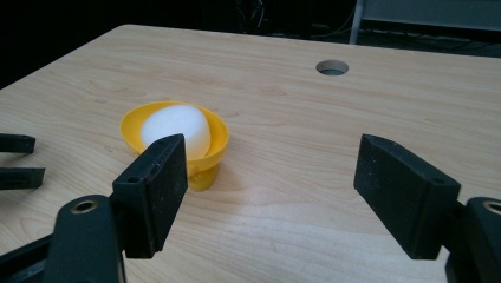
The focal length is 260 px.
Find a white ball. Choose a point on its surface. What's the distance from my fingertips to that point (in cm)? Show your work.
Where the fingertips would meet: pixel (270, 156), depth: about 11.2 cm
White ball: pixel (180, 119), depth: about 24.7 cm
Forward = object depth - fingertip depth = 24.7 - 11.2 = 13.5 cm
Right of the fingertips: about -7.6 cm
Down from the fingertips: about -2.7 cm
Distance = sqrt(forward^2 + right^2 + down^2) = sqrt(13.5^2 + (-7.6)^2 + (-2.7)^2) = 15.7 cm
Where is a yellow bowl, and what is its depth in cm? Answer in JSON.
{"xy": [202, 168], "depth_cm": 23.2}
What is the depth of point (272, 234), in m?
0.223
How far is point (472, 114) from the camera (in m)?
0.300
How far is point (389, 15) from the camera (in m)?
1.403
